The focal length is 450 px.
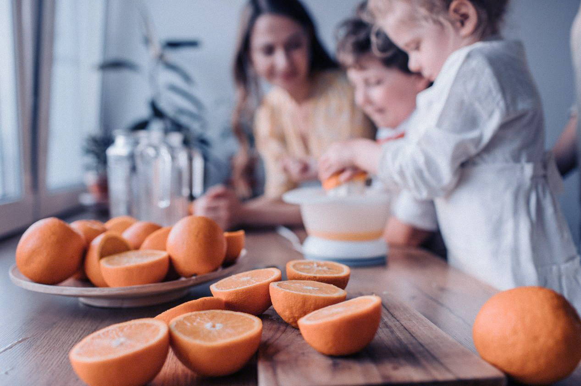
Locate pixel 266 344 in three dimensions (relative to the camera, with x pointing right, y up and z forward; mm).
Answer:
(-25, -157, 467)

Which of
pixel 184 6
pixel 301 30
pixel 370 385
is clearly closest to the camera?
pixel 370 385

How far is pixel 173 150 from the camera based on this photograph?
4.57 feet

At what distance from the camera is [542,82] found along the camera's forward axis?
11.4 feet

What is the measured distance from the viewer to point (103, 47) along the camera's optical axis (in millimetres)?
3178

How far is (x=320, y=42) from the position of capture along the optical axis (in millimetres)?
2070

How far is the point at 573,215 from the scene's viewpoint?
339cm

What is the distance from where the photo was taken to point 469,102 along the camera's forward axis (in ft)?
2.81

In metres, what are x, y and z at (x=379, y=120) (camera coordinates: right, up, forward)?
(0.31, 0.25, 1.57)

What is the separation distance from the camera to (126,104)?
338cm

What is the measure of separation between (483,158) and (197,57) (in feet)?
9.66

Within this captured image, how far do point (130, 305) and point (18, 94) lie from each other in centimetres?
111

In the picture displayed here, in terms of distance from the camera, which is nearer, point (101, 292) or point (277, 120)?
point (101, 292)

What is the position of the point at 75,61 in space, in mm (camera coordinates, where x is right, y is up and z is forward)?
(-1242, 763, 2602)

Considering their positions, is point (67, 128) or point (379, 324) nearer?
point (379, 324)

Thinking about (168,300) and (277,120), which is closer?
(168,300)

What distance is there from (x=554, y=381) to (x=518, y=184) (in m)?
0.56

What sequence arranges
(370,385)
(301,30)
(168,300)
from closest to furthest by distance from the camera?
(370,385)
(168,300)
(301,30)

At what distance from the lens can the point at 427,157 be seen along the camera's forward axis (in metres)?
0.87

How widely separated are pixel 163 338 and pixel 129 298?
27 centimetres

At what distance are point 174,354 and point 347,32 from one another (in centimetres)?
132

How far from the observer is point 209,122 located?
351 centimetres

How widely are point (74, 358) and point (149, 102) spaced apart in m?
3.03
